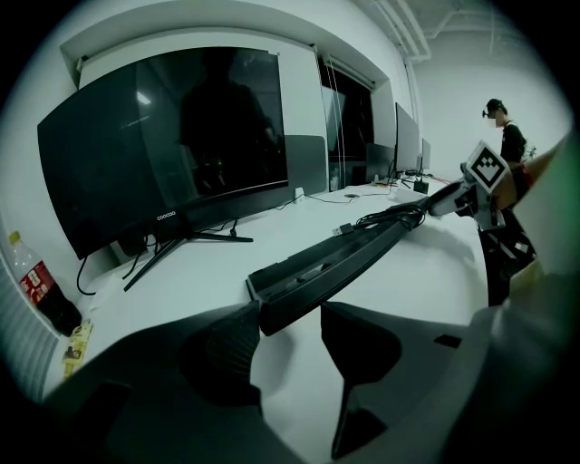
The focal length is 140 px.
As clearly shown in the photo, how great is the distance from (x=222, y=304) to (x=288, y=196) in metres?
0.434

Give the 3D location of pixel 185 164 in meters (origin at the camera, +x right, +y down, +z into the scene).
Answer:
(-0.213, -0.141, 0.225)

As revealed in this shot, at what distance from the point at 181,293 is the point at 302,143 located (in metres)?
0.562

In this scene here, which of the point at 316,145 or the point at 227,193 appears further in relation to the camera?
the point at 316,145

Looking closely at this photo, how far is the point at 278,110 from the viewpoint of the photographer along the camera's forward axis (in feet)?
0.870

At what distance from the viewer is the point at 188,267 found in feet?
0.812

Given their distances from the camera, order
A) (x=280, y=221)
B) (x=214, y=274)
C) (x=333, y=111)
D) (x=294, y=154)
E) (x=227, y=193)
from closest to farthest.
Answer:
(x=214, y=274), (x=227, y=193), (x=280, y=221), (x=294, y=154), (x=333, y=111)

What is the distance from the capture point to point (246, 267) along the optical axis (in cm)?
23.8

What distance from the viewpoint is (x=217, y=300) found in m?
0.178

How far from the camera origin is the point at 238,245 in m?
0.307

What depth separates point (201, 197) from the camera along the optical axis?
0.272m

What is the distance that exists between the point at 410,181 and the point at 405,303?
109.0 centimetres

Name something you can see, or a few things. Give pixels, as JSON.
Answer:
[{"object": "keyboard", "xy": [353, 258]}]

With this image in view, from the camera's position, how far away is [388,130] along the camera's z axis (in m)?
0.990

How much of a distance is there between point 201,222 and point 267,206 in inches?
9.19

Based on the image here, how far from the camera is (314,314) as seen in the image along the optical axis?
15.4 cm

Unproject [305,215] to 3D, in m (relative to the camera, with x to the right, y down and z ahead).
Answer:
(0.052, -0.055, 0.418)

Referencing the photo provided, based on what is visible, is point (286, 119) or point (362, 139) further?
point (362, 139)
